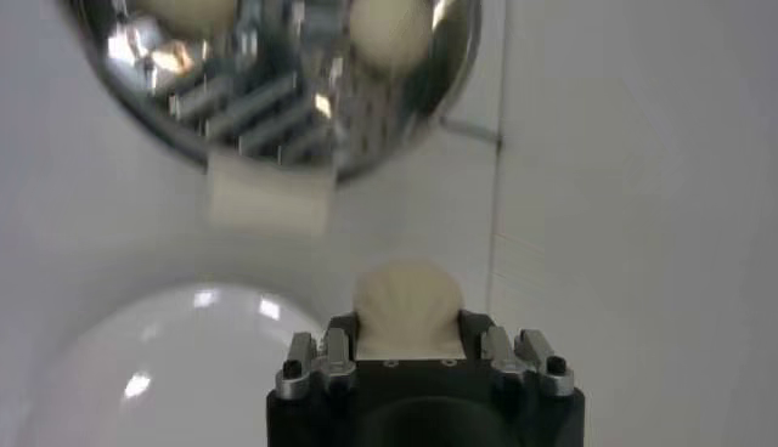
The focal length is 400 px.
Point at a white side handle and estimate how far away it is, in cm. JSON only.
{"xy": [270, 194], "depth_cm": 27.4}
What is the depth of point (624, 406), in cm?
65.0
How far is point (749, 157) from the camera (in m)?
0.817
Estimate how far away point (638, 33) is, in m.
0.711
